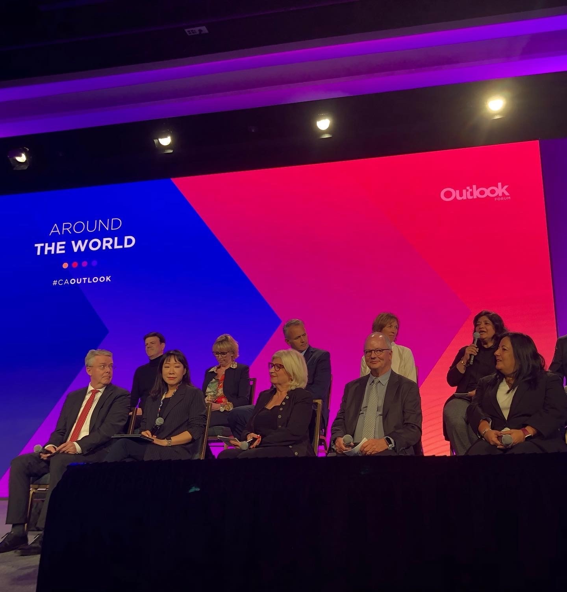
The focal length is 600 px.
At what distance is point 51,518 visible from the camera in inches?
88.4

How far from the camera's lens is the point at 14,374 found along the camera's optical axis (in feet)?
19.1

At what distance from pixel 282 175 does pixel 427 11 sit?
6.19ft

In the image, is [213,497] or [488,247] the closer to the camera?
[213,497]

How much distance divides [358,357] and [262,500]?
3181 millimetres

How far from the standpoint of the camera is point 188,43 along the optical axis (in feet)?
15.9

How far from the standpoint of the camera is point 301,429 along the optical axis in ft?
11.1

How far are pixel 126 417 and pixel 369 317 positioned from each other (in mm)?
2250

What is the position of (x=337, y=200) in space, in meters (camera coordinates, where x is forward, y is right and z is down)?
(5.51, 0.49, -0.88)

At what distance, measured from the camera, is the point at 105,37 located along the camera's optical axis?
4.84 metres

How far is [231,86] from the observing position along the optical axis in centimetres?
548

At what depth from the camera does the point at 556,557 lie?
1939mm

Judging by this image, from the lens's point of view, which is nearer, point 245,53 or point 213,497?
point 213,497

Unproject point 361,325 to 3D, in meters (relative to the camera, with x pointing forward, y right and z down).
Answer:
(5.24, 0.68, 0.26)

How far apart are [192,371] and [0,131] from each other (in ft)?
10.5

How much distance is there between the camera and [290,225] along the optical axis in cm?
557

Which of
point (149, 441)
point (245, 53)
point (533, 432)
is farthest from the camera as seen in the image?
point (245, 53)

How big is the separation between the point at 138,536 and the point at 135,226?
13.7 feet

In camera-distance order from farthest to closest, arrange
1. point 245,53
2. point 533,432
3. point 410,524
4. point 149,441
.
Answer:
point 245,53, point 149,441, point 533,432, point 410,524

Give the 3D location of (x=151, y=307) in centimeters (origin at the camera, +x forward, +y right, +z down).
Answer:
(573, -126, 11)

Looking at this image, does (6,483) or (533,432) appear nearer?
(533,432)

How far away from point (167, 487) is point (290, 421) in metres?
1.28

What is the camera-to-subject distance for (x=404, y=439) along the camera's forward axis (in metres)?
3.16
